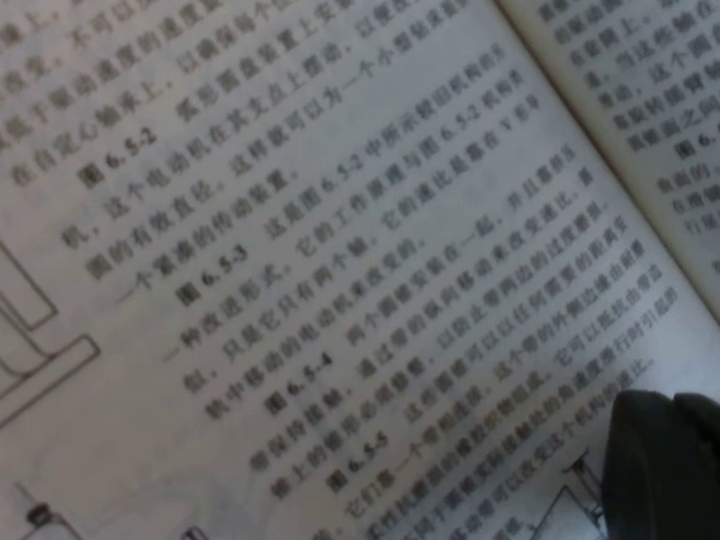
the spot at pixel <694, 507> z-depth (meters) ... 0.08
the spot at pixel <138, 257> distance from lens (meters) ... 0.10
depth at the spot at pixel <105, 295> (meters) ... 0.10
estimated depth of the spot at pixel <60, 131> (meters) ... 0.09
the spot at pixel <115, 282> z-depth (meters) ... 0.10
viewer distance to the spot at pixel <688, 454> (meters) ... 0.09
